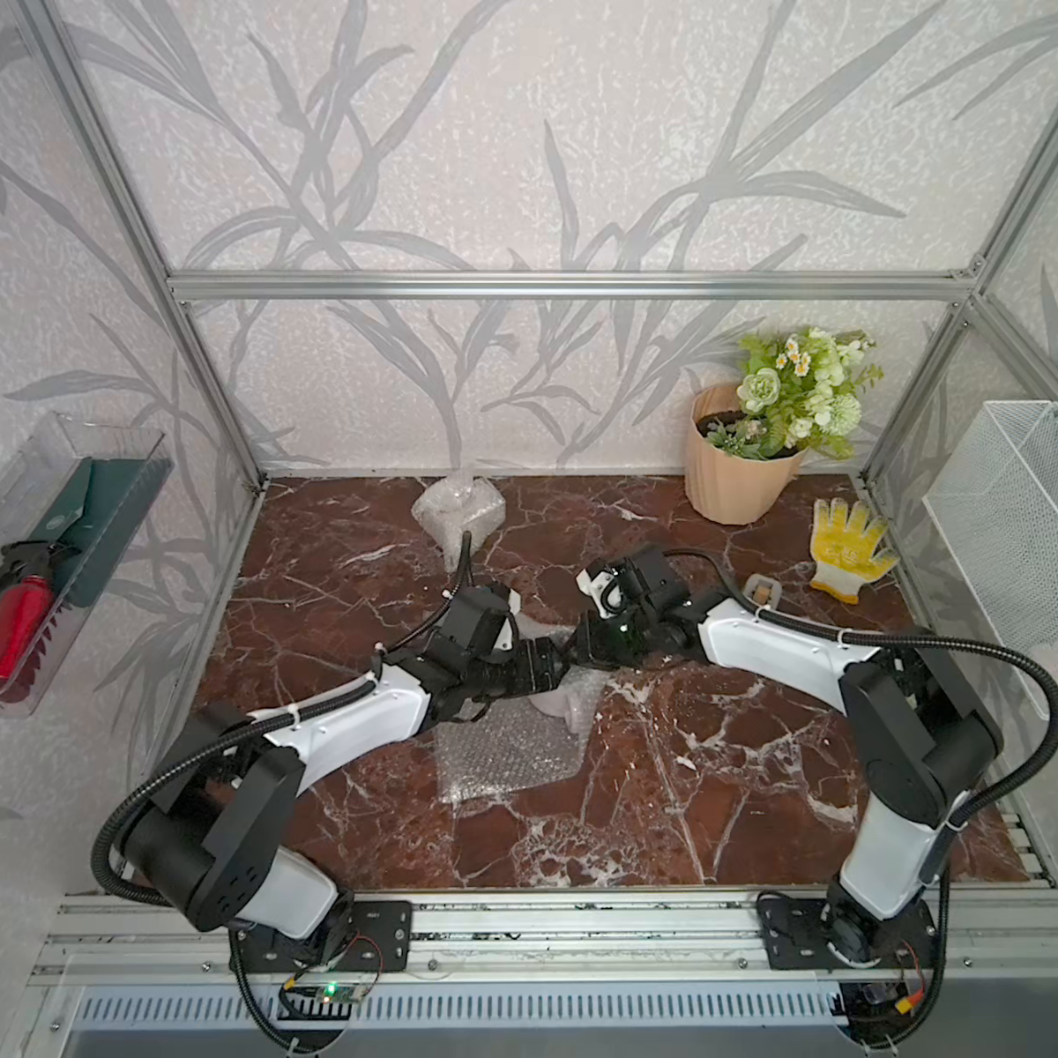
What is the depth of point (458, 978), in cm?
73.2
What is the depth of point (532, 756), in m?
0.885
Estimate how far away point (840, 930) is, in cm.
66.5
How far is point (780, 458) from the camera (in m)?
1.024
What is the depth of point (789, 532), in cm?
115.7
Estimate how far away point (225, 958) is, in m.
0.729
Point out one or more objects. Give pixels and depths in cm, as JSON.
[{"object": "green garden trowel", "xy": [101, 508], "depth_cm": 74.0}, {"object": "yellow work glove", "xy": [843, 549], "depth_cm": 111.4}, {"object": "aluminium mounting rail", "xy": [672, 938], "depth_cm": 76.5}, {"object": "red handled pruning shears", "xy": [17, 599], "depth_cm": 62.1}, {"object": "terracotta flower pot", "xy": [713, 473], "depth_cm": 105.1}]
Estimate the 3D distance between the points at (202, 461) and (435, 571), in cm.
44.0
